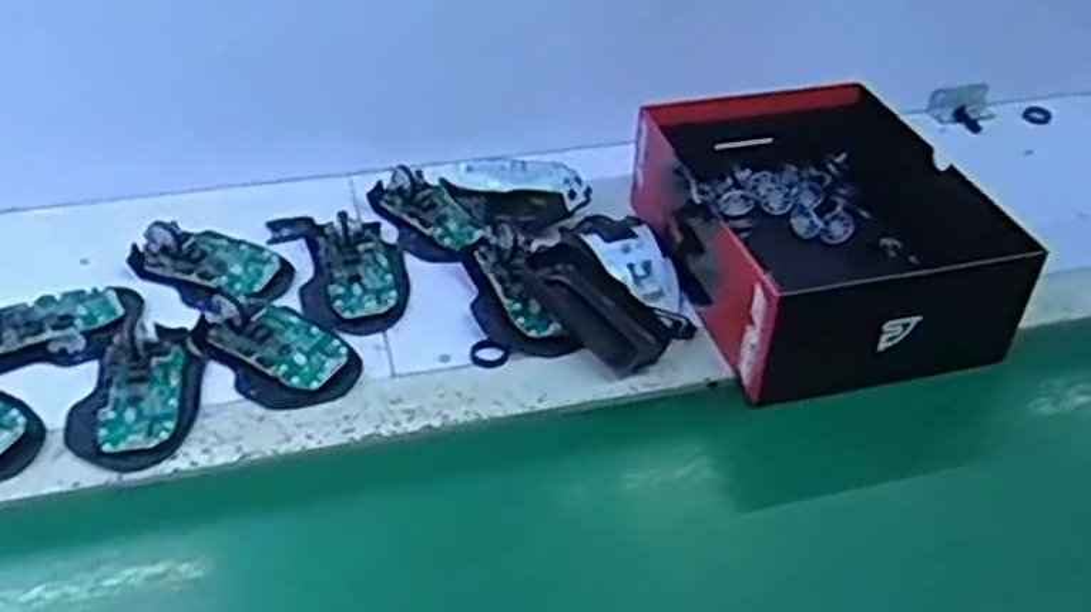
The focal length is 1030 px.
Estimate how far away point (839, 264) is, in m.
0.68
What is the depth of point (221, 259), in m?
0.71
